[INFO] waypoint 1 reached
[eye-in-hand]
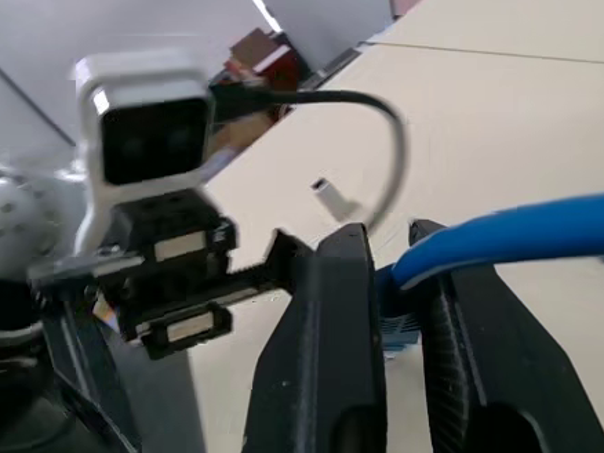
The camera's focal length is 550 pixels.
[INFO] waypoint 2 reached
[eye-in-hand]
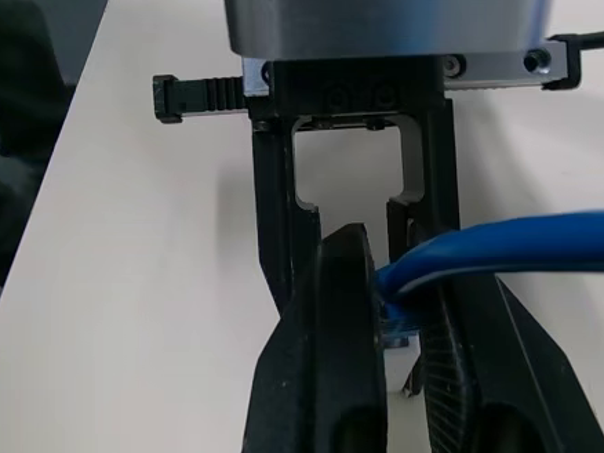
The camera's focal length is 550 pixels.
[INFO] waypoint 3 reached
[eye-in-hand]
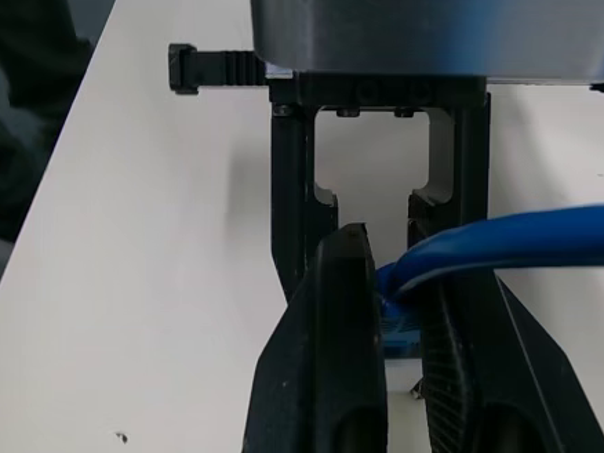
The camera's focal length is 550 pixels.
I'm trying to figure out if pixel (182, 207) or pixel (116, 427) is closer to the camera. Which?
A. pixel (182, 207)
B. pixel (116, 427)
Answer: B
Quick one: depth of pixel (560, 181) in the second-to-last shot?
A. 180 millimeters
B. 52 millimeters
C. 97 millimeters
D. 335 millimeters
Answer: A
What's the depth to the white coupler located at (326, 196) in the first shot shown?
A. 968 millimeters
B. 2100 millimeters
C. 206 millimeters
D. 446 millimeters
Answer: D
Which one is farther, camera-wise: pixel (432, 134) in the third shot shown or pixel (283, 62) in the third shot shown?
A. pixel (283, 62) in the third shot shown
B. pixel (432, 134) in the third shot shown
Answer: B
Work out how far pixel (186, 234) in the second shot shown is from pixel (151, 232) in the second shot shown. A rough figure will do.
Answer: 12 millimeters
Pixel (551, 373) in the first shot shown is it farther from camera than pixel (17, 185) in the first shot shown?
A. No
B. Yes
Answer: A
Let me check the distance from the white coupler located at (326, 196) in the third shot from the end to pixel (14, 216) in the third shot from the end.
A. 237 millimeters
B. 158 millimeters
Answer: A
